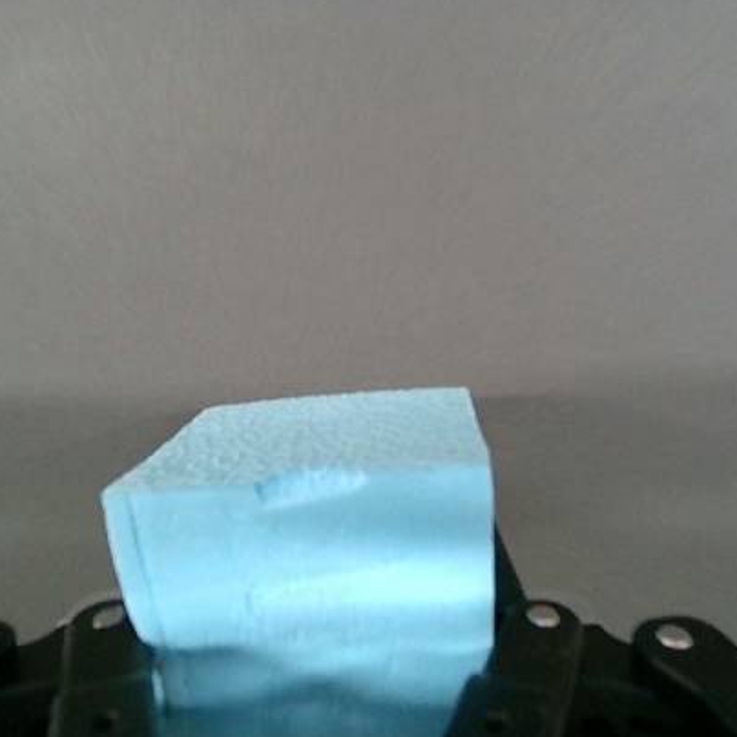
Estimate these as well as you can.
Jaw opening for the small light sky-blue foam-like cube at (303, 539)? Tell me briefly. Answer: Best guess: 5.9 cm.
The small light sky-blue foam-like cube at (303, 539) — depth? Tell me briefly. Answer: It's about 11.4 cm away.
